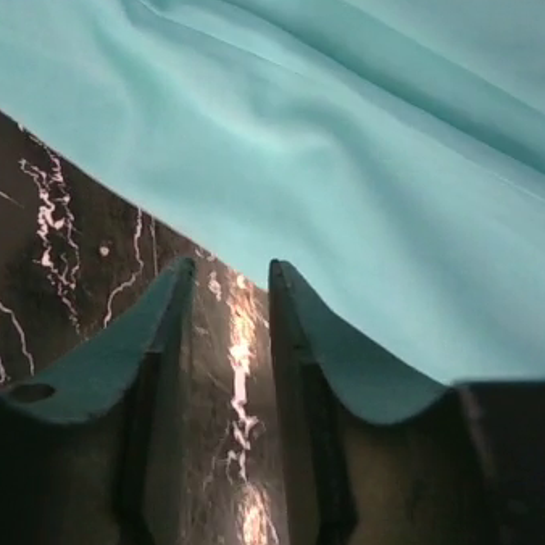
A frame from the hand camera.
Query: what's the side-to-side gap from the fingers to the teal fabric at (408, 47)
Use inches. Roughly is fine.
Result: Right by 3 inches
Query: After a 6.7 inches push forward along its pointing axis, is the end effector still shy of the teal fabric at (408, 47)?
Result: Nope
